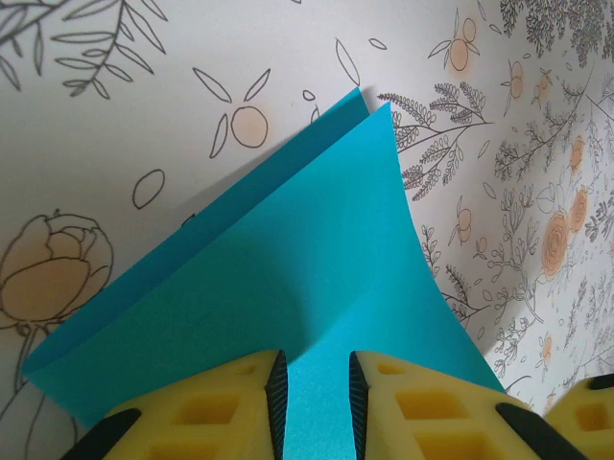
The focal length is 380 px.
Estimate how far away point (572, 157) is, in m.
0.216
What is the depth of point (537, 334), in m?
0.216
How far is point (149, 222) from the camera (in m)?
0.071
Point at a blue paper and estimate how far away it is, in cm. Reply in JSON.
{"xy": [318, 275], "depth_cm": 9.9}
